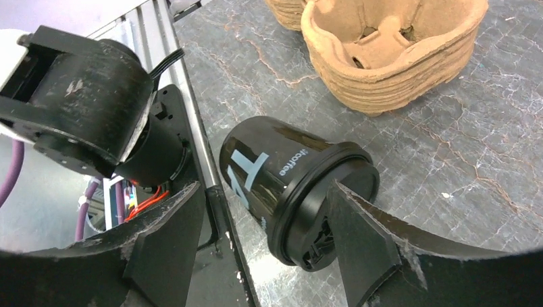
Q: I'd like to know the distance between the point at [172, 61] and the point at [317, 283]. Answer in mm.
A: 229
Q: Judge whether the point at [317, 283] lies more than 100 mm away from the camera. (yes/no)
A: Yes.
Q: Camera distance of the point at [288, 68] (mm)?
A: 312
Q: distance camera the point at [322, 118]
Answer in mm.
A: 273
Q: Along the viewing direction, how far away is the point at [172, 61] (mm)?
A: 271
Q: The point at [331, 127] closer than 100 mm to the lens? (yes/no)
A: No.
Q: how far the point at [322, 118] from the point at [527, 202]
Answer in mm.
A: 160
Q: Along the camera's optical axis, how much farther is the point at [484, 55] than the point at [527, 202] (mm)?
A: 54
